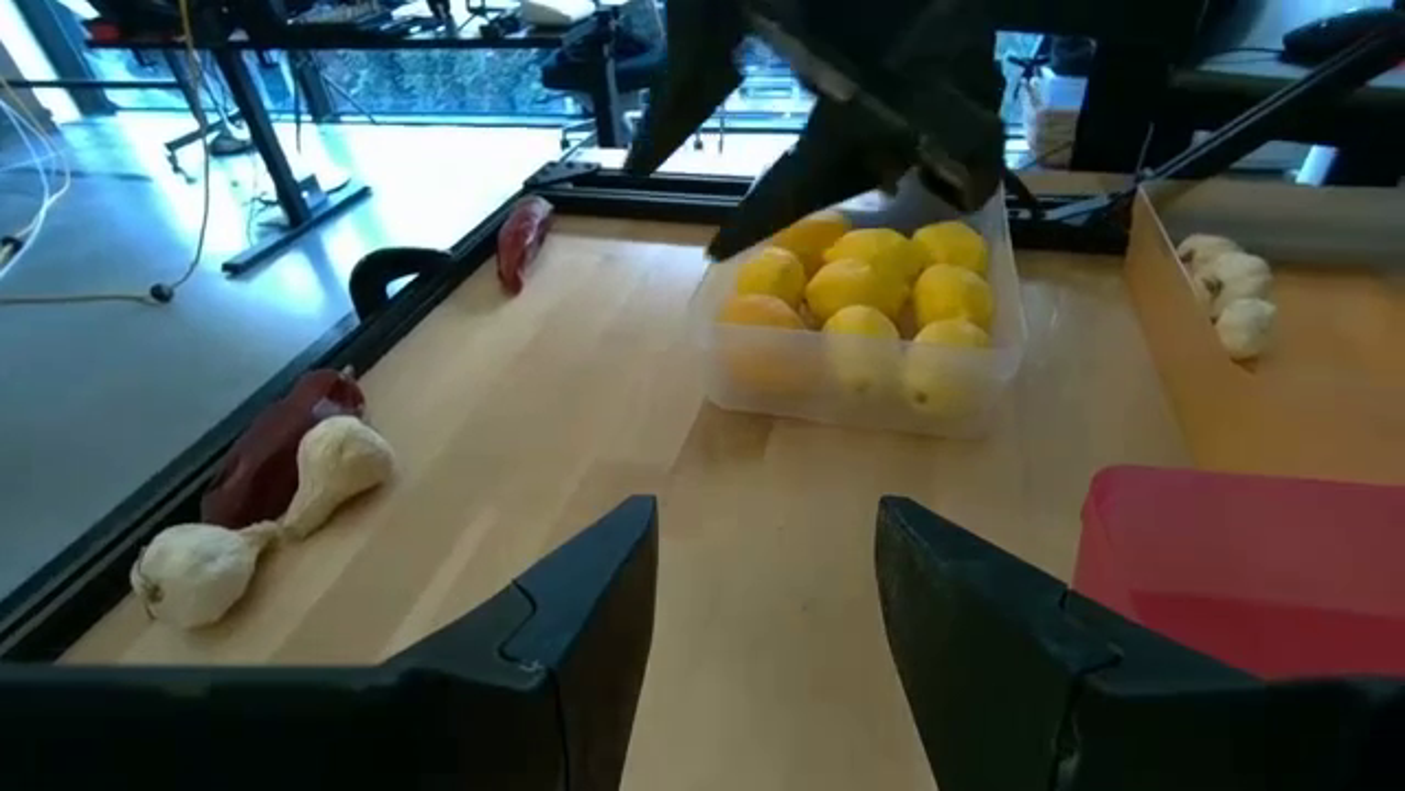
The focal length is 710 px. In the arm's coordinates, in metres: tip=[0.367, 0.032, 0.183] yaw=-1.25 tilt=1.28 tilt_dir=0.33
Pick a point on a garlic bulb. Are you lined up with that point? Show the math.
Garlic bulb: at (192, 570)
Where the gripper would land if lowered vertically: below the image
Offset right in the image: about -0.250 m
Offset up in the image: about 0.132 m
Image right, in the arm's axes = (cos(yaw), sin(yaw)) = (cos(-1.25), sin(-1.25)) = (0.315, -0.949)
Image up, in the arm's axes = (-sin(yaw), cos(yaw)) = (0.949, 0.315)
Move = offset right * image right + offset up * image up = -0.250 * (0.315, -0.949) + 0.132 * (0.949, 0.315) = (0.047, 0.279) m
Goal = tip + move = (0.367, 0.032) + (0.047, 0.279) = (0.414, 0.311) m
Length of the move = sqrt(0.047^2 + 0.279^2) = 0.283 m
Lined up (within 0.02 m)? 0.283 >= 0.02, so no
